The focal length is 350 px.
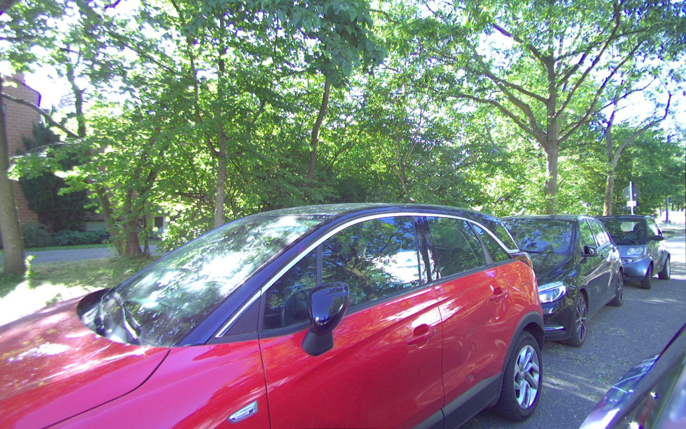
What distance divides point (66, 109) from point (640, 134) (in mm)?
32456

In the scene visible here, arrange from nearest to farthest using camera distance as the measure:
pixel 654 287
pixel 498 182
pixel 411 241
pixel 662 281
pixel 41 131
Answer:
1. pixel 411 241
2. pixel 654 287
3. pixel 662 281
4. pixel 498 182
5. pixel 41 131

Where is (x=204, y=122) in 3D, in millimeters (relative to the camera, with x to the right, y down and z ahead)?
(-1820, -1151, 4811)

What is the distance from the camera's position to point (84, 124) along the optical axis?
10032 mm

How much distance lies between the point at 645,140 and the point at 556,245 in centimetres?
2790

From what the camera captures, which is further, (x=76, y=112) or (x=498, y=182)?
(x=498, y=182)

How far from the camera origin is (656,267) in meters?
7.70

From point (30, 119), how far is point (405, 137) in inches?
608

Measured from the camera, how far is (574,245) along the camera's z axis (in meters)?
4.65

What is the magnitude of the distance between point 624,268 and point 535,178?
805 cm

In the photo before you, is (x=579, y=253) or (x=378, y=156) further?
(x=378, y=156)

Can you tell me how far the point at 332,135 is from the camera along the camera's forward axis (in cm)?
1213

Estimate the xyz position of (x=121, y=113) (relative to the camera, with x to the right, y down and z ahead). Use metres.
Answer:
(-5.21, -2.24, 8.52)

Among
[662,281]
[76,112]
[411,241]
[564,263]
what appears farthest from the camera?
[76,112]

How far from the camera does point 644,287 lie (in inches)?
286

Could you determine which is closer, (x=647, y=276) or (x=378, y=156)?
(x=647, y=276)

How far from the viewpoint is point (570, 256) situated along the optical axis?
4372 mm

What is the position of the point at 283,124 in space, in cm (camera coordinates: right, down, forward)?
(-82, -122, 525)

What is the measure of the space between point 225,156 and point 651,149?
3015cm

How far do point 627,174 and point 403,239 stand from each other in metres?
33.2

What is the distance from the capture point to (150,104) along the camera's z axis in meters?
3.94

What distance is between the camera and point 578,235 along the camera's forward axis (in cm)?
482

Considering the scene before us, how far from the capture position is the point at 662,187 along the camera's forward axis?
1092 inches
